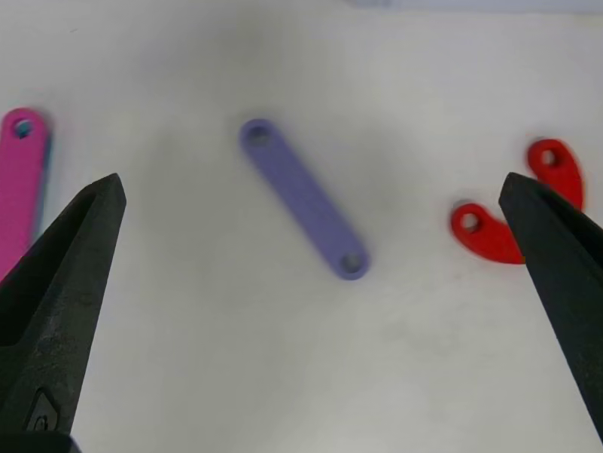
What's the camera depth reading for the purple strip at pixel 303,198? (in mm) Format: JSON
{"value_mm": 224}
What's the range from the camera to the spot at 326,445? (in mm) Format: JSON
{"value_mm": 225}
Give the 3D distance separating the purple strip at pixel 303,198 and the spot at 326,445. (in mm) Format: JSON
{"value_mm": 113}
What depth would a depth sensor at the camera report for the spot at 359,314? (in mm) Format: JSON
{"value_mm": 230}
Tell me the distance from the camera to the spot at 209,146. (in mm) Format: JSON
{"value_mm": 230}
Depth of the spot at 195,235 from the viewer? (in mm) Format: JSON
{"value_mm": 227}
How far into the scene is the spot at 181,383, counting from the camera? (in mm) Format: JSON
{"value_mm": 222}
